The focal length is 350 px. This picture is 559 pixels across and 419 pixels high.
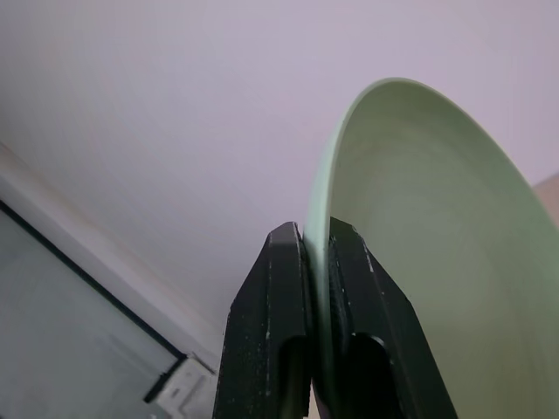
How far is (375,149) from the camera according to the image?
0.14 meters

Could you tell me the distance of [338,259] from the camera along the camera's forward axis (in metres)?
0.07

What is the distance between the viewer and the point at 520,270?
19.4 centimetres

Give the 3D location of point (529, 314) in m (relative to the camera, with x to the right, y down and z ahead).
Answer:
(0.139, 0.058, 0.186)

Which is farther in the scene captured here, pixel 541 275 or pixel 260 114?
pixel 260 114

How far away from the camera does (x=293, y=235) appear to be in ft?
0.26

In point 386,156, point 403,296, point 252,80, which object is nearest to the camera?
point 403,296

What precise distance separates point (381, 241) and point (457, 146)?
80 millimetres

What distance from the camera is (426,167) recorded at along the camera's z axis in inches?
6.83

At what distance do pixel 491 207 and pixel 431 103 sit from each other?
0.08m

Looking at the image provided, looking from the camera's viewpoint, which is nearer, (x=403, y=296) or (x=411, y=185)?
(x=403, y=296)

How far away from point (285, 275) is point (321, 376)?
0.02 m

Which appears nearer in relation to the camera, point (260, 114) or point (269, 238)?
point (269, 238)

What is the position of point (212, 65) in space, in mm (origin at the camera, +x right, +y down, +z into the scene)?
(-138, -317, 761)

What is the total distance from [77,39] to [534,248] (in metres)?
1.05

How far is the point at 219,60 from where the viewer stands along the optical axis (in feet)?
2.46

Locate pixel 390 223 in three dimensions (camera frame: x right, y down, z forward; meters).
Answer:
(0.050, 0.007, 0.150)

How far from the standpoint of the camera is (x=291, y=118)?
29.49 inches

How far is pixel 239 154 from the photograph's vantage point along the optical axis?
0.86 m

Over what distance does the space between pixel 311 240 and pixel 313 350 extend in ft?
0.08

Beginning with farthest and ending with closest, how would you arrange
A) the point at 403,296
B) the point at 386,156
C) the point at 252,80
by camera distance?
the point at 252,80 > the point at 386,156 > the point at 403,296

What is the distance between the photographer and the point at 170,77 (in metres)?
0.82

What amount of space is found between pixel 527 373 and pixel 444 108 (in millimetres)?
137
